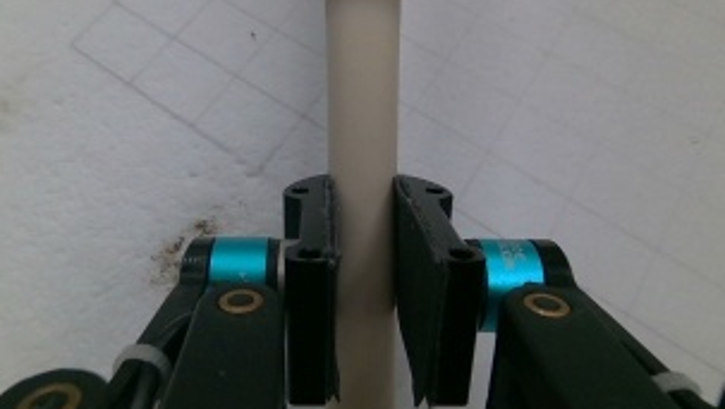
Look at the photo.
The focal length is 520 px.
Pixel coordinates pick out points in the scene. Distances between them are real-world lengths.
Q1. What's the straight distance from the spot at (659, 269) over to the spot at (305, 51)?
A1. Straight line: 4.4 in.

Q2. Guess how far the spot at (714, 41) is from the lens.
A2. Its depth is about 6.5 in.

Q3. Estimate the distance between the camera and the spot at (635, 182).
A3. That's 5.7 in.

